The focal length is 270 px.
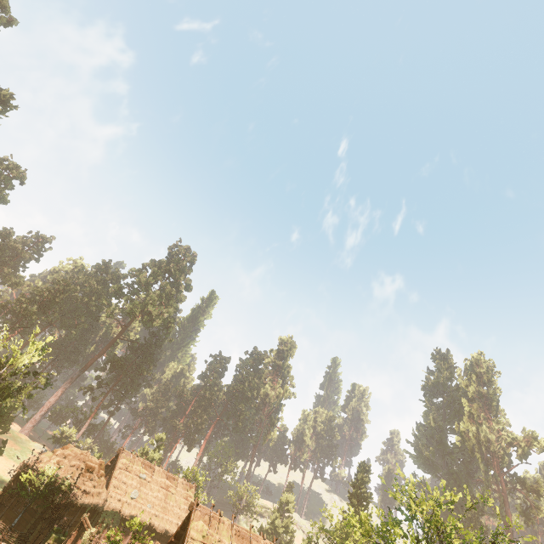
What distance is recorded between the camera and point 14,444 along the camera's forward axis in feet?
151

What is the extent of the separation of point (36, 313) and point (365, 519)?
65.1m

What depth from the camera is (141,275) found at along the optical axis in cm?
6700

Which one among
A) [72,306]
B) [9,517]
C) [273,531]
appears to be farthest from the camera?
[72,306]

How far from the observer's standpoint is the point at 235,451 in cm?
7550

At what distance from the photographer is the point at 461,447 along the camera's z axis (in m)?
74.2

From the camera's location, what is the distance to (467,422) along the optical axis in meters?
68.4

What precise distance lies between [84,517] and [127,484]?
441 inches

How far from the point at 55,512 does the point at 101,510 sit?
22.7 feet

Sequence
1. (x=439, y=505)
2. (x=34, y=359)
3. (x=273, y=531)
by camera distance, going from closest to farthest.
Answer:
(x=439, y=505) < (x=34, y=359) < (x=273, y=531)

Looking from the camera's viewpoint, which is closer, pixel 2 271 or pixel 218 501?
pixel 2 271

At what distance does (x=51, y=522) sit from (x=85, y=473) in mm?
4625

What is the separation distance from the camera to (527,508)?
5797 centimetres

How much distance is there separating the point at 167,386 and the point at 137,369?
15603 mm

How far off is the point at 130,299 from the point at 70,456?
42.3 m

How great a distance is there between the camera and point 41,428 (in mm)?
66562

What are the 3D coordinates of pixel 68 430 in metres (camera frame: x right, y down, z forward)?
(-38.15, 29.71, 50.97)

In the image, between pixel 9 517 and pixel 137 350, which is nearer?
pixel 9 517

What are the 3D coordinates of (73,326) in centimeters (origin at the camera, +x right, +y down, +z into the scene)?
(-4766, 1316, 6531)

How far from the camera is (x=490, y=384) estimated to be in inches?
3046

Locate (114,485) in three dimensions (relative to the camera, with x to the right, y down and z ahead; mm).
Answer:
(-18025, 24438, 31094)

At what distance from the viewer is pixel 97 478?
28.6 metres
